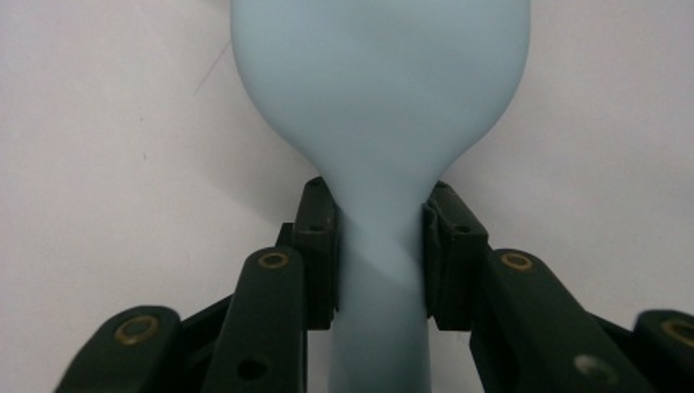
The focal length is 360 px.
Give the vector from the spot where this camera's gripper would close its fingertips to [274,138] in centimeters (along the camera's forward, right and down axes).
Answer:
(1.4, -3.4, -2.7)

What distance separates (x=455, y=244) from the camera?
6.6 centimetres

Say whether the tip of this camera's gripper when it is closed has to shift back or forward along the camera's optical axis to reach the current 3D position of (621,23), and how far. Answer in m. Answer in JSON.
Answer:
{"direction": "forward", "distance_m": 0.025}

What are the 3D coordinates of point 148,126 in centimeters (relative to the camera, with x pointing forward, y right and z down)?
(12.6, -7.1, -2.5)

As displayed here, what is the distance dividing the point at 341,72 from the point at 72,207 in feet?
0.362

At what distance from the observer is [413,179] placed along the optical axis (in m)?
0.075

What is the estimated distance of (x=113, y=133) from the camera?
0.412ft

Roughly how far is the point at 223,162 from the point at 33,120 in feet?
0.229

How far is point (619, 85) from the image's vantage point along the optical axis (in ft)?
0.437

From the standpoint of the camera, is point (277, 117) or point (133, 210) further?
point (133, 210)

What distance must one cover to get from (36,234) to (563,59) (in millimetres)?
199

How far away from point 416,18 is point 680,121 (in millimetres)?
128

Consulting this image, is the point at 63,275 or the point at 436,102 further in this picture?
the point at 63,275

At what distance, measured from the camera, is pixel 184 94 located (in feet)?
0.421

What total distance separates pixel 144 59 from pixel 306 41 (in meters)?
0.095

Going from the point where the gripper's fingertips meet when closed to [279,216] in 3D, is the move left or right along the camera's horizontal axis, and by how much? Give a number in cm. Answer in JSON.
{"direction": "left", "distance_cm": 3.2}

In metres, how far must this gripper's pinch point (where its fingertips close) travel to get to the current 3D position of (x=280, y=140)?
0.044

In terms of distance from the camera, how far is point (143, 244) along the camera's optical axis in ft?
0.393

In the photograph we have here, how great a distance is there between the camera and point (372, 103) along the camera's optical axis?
0.071m

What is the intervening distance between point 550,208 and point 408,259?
0.245ft

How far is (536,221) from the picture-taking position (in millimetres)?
122

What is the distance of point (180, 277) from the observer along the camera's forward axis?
0.119 meters

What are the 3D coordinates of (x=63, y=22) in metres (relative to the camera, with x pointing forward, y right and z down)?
(0.132, -0.106, -0.065)

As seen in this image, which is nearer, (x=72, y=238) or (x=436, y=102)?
(x=436, y=102)

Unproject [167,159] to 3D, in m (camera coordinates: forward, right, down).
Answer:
(0.125, -0.063, -0.013)
